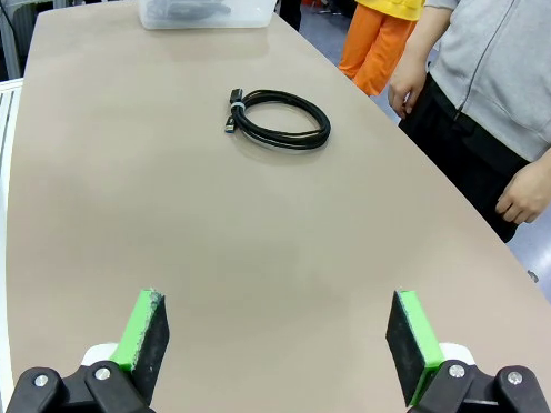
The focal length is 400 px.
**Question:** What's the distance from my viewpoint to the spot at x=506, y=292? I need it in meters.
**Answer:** That's 0.435 meters.

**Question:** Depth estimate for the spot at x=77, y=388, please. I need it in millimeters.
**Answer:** Roughly 86 millimeters.

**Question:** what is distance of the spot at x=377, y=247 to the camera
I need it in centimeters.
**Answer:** Its depth is about 45.3 centimeters.

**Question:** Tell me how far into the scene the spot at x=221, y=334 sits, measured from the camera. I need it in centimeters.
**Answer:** About 34.9 centimeters from the camera.

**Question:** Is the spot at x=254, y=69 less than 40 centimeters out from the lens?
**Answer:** nope

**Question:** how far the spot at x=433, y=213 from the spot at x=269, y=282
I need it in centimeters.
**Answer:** Best guess: 25.4 centimeters.

